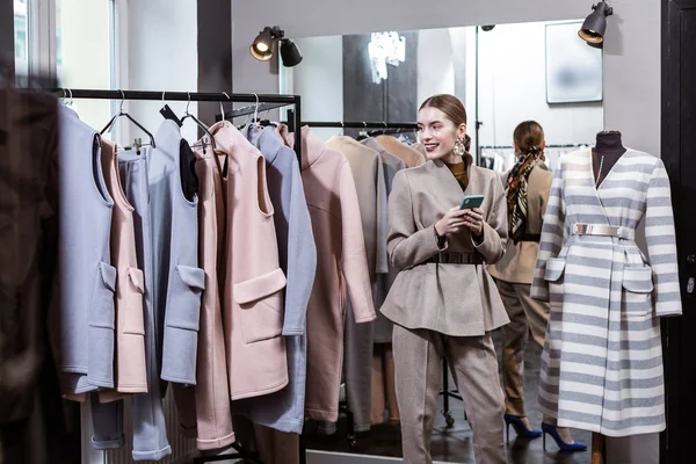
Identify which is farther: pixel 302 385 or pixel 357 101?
pixel 357 101

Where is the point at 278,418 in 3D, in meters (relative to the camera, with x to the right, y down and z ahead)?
(-0.23, 0.62, 2.53)

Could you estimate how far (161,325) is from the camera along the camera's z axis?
94.6 inches

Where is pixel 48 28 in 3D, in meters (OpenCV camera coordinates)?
(-1.15, -0.78, 2.91)

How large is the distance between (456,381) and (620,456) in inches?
41.4

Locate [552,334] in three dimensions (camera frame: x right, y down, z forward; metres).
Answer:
(0.80, 0.40, 2.98)

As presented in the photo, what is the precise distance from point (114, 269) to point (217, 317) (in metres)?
0.41

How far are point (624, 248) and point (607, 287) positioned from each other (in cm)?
16

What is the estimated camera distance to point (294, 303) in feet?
8.02

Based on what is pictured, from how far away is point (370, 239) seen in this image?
11.0 ft

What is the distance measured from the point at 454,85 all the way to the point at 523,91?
11.7 inches

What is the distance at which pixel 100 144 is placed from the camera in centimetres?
213

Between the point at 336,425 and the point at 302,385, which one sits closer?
the point at 302,385

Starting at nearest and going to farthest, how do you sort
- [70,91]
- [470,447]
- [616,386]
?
[70,91]
[616,386]
[470,447]

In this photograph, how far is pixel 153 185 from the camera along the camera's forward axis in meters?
2.41

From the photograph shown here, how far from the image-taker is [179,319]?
7.37 feet

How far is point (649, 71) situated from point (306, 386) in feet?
6.30

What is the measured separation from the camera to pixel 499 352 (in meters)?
3.24

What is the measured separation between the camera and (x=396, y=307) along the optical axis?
2.65m

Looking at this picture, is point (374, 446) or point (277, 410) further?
point (374, 446)

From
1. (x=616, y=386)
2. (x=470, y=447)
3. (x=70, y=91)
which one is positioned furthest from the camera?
(x=470, y=447)

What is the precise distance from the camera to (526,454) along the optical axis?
10.6ft

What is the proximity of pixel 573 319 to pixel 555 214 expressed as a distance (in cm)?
43
